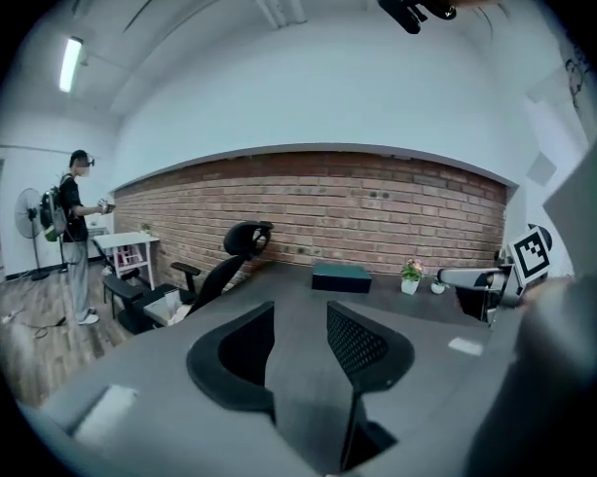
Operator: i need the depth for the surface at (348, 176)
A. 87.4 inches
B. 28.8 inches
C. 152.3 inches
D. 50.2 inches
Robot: B. 28.8 inches
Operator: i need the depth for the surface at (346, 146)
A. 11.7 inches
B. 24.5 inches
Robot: B. 24.5 inches
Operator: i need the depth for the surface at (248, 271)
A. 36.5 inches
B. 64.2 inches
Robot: A. 36.5 inches
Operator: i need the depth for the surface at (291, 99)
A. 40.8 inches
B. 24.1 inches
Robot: B. 24.1 inches
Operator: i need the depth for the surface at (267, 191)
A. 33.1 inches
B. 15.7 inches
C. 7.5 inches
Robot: A. 33.1 inches
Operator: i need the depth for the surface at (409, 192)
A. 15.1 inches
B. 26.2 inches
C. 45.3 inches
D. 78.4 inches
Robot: B. 26.2 inches
